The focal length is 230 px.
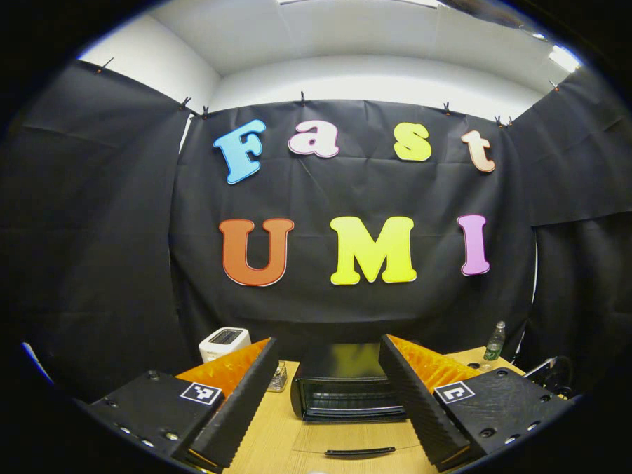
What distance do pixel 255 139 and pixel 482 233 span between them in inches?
41.47

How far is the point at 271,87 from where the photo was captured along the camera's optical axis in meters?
0.988

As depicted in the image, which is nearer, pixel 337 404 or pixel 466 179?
pixel 337 404

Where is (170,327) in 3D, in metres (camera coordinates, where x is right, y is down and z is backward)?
(-0.587, 0.399, -0.682)

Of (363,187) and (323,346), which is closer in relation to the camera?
(323,346)

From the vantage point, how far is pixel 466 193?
0.768 meters

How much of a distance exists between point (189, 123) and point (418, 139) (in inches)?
43.33

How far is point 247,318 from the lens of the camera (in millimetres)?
759

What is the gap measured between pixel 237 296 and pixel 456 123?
4.374 ft

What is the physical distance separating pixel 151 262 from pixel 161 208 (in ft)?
0.770

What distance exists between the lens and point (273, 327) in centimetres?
74.7

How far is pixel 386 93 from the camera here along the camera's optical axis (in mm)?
899

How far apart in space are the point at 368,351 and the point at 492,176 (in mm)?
970

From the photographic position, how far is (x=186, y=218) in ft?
2.602

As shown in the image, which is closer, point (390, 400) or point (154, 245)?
point (390, 400)

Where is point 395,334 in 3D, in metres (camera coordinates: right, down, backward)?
(0.285, 0.407, -0.710)

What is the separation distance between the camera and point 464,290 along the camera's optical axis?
2.366ft

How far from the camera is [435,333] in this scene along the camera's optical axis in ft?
2.331

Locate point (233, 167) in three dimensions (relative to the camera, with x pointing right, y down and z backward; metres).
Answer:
(-0.342, -0.323, -0.842)

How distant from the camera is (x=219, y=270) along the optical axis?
2.612ft

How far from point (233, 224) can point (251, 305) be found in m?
0.349
